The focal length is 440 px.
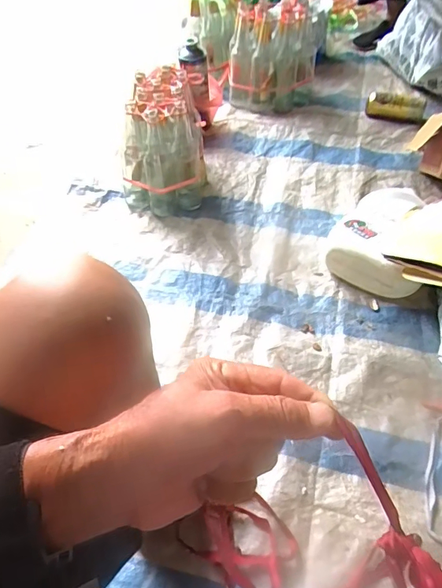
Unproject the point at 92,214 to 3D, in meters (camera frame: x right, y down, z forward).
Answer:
(-0.343, -0.211, 1.185)

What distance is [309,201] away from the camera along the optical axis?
1.162m

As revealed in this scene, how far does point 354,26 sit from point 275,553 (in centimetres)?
197.5

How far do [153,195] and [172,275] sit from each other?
0.825 ft

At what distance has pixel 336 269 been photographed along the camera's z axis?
97.5 centimetres

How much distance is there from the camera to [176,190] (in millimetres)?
1134

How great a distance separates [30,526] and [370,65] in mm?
1798

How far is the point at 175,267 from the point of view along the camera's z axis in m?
1.018

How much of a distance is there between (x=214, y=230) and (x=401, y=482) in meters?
0.684

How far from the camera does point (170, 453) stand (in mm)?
228

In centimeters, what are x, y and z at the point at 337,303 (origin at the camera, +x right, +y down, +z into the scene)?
(24.8, 2.1, 94.1)

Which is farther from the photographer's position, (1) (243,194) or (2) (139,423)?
(1) (243,194)

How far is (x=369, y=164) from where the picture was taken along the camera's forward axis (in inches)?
49.51

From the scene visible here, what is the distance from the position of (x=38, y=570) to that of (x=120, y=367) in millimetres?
126

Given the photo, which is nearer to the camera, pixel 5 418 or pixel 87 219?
pixel 5 418

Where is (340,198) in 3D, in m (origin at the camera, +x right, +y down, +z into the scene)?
(0.313, -0.248, 1.174)

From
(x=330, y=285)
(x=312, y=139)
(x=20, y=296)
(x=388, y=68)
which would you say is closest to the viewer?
(x=20, y=296)

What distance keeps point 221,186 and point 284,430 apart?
1.044 metres

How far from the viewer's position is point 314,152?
129.6 centimetres

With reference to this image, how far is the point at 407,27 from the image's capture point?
147.5 cm

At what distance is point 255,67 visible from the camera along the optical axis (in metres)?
1.387

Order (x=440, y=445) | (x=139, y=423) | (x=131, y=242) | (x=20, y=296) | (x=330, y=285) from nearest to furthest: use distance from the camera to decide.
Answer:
(x=139, y=423), (x=20, y=296), (x=440, y=445), (x=330, y=285), (x=131, y=242)

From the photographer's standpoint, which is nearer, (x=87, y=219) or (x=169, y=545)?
(x=169, y=545)
